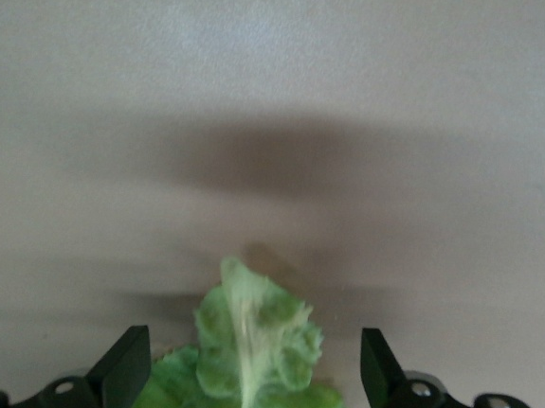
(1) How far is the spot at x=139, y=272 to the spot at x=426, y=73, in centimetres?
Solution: Roughly 15.6 centimetres.
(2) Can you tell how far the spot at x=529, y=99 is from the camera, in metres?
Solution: Roughly 0.154 metres.
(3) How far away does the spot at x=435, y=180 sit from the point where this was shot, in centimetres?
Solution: Roughly 16.3 centimetres.
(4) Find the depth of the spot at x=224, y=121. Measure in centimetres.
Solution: Roughly 15.6 centimetres.
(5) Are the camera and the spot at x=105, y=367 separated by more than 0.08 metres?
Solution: Yes.
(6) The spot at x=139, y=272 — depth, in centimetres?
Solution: Roughly 17.6 centimetres.
